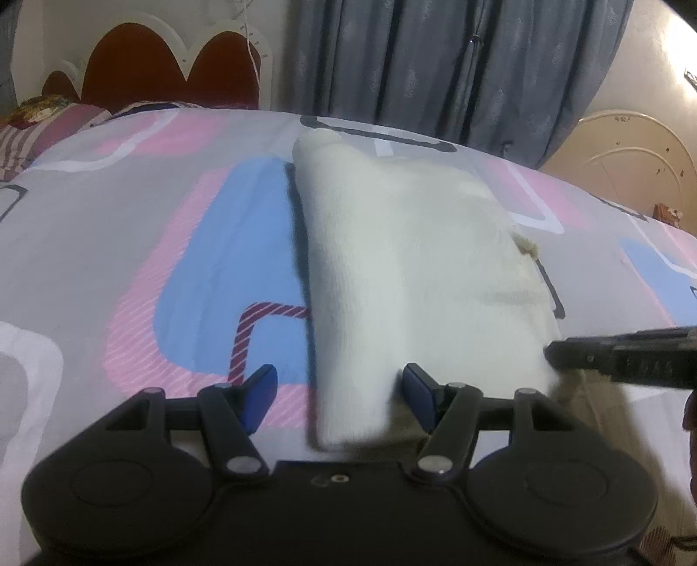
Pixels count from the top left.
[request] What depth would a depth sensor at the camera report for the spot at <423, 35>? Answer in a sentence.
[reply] From the viewpoint of this photo, the spot at <423, 35> is 0.910 m away.
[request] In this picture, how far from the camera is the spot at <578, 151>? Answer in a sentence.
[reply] Measured from the camera, the spot at <578, 151> is 1.141 m away.
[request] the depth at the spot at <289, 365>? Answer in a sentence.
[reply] In this image, the depth of the spot at <289, 365> is roughly 0.164 m.
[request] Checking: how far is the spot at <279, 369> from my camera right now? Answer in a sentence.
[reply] The depth of the spot at <279, 369> is 0.161 m.
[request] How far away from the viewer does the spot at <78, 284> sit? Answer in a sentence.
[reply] The spot at <78, 284> appears at a camera distance of 0.173 m.
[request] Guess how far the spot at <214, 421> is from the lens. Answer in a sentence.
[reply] The camera depth at the spot at <214, 421> is 0.078 m.
